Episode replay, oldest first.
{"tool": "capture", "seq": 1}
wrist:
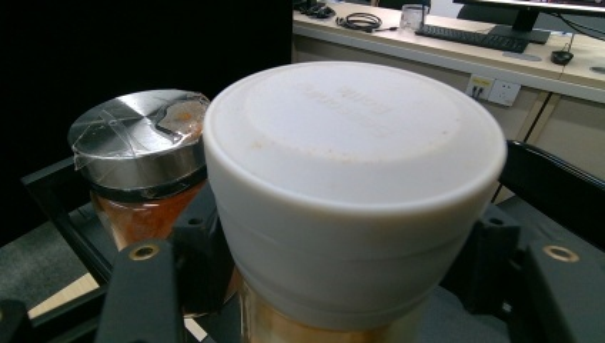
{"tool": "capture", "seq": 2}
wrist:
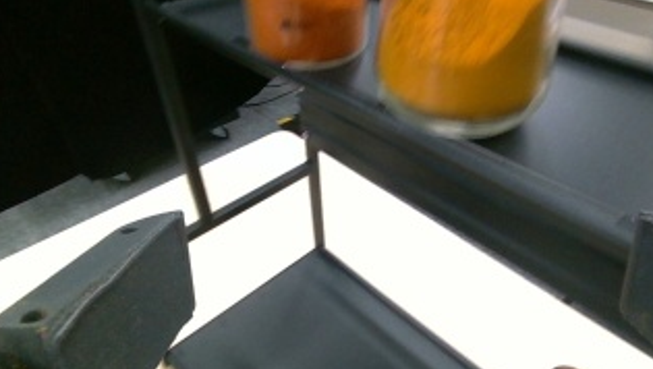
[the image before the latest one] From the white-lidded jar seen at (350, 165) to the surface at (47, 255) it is 1.67 m.
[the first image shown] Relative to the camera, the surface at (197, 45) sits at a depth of 1.06 m.
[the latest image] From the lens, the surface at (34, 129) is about 1.30 m away.
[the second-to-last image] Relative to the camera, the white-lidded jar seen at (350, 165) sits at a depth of 0.05 m.
